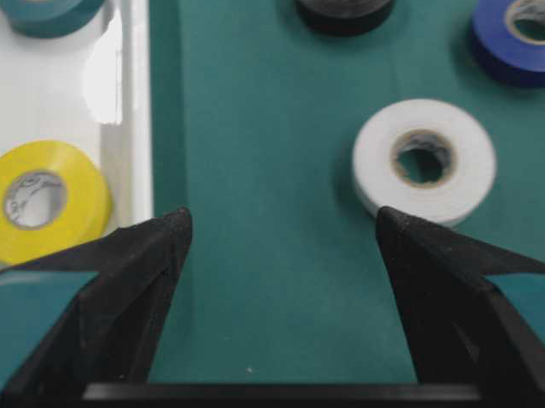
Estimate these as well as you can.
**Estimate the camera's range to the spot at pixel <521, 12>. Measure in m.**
Measured from the camera, the spot at pixel <521, 12> is 0.348 metres away.

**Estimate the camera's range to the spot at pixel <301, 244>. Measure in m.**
Measured from the camera, the spot at pixel <301, 244> is 0.308 metres away.

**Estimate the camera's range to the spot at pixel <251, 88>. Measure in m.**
Measured from the camera, the spot at pixel <251, 88> is 0.348 metres away.

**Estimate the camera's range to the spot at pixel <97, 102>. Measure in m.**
Measured from the camera, the spot at pixel <97, 102> is 0.349 metres away.

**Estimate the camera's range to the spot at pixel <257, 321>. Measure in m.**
Measured from the camera, the spot at pixel <257, 321> is 0.294 metres away.

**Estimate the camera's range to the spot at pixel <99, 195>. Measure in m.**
Measured from the camera, the spot at pixel <99, 195> is 0.304 metres away.

